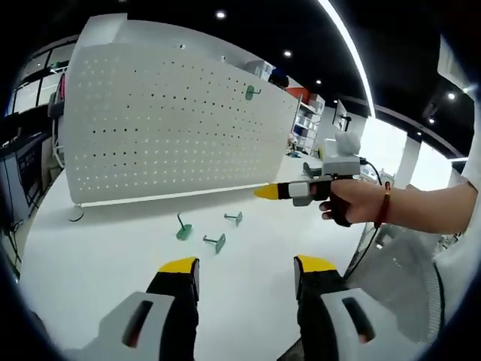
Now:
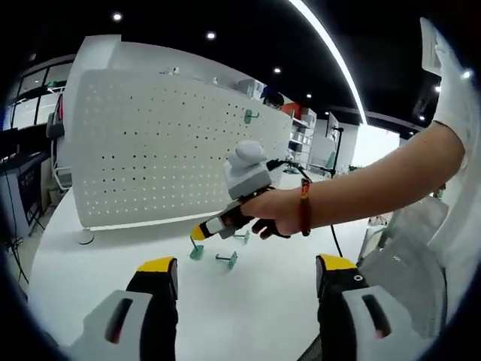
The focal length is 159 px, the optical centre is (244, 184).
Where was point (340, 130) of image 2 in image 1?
[348, 119]
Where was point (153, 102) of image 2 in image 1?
[148, 75]
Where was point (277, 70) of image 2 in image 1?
[288, 53]
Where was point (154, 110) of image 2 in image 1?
[149, 83]
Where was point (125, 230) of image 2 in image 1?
[116, 206]
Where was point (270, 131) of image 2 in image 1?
[273, 110]
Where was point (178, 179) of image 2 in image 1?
[171, 154]
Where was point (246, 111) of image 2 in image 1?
[247, 87]
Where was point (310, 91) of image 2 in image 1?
[319, 77]
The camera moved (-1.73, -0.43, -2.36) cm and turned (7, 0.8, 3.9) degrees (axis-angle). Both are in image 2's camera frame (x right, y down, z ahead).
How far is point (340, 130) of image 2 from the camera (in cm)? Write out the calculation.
In image 1: (348, 119)
Lens distortion: too large to triangulate
Depth ≈ 184.2 cm
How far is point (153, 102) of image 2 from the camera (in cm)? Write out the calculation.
In image 1: (148, 75)
Lens distortion: too large to triangulate
Depth ≈ 27.4 cm
